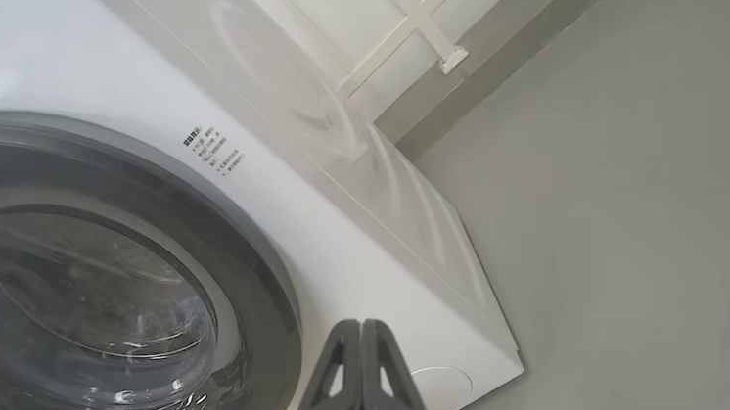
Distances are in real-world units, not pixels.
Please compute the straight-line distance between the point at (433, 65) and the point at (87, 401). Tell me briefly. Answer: Roughly 48.2 in in a straight line.
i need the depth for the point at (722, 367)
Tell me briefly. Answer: Approximately 18.4 in.
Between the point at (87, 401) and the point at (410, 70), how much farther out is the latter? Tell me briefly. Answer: 35.0 in more distance.
